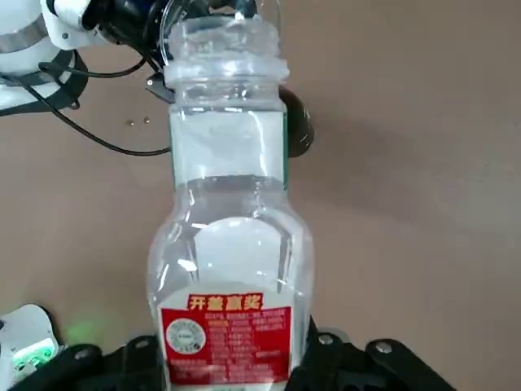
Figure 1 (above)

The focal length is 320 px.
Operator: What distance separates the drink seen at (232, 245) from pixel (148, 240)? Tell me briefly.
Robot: The distance is about 663 millimeters.
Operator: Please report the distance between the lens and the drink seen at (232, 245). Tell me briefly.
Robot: The depth is 96 millimeters.
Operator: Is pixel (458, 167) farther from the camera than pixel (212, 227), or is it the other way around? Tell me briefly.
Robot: Pixel (458, 167), I'd say.
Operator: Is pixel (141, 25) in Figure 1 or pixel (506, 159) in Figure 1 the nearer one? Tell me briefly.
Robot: The nearer one is pixel (141, 25) in Figure 1.
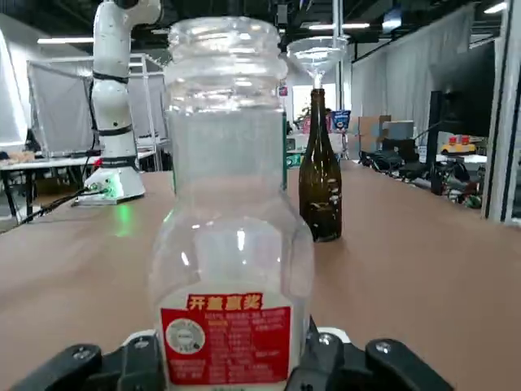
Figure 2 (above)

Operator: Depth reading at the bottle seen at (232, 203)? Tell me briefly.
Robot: 106 millimeters from the camera.
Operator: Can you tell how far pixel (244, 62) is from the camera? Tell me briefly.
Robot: The depth is 102 millimeters.
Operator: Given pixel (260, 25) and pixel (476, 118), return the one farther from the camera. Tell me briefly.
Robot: pixel (476, 118)
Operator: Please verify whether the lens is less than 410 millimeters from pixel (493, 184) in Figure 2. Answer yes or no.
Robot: no
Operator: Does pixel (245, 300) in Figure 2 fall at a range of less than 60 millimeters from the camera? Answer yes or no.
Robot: no
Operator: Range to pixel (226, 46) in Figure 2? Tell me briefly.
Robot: That's 101 millimeters.
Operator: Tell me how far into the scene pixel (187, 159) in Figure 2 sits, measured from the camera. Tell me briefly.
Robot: Somewhere near 106 millimeters.
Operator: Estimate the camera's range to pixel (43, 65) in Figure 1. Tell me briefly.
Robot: Depth: 369 millimeters.
